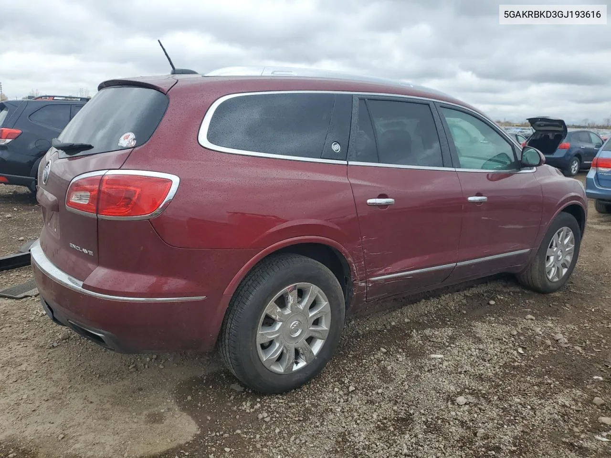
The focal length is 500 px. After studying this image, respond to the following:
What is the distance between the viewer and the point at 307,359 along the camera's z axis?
286cm

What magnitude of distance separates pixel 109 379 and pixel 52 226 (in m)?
0.96

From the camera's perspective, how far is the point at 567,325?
391 cm

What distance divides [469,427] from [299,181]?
5.13ft

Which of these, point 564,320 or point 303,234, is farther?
point 564,320

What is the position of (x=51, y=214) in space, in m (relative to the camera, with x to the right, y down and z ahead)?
(-1.38, -0.08, 2.69)

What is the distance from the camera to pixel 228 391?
2.85 metres

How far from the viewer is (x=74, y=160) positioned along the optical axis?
2.55 meters

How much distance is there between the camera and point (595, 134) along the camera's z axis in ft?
52.7

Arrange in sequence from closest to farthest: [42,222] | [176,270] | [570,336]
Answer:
[176,270], [42,222], [570,336]

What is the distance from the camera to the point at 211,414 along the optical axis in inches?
104

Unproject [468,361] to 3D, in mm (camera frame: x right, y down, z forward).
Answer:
(1073, 869, 3252)

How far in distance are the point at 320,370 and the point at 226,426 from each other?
650 mm

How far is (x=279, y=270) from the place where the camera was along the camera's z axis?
2621 millimetres

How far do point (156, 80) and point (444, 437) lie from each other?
240 cm

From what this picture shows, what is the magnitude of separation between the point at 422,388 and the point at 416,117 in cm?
179

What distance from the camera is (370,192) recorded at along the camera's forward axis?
2977 millimetres

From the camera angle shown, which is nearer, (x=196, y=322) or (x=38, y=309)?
(x=196, y=322)

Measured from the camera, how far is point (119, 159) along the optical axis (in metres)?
2.33

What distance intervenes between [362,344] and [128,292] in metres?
1.74

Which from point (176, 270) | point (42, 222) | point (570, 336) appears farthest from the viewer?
point (570, 336)

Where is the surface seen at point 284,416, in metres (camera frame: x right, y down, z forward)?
(-0.11, 1.00, 2.65)

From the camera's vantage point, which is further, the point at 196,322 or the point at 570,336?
the point at 570,336
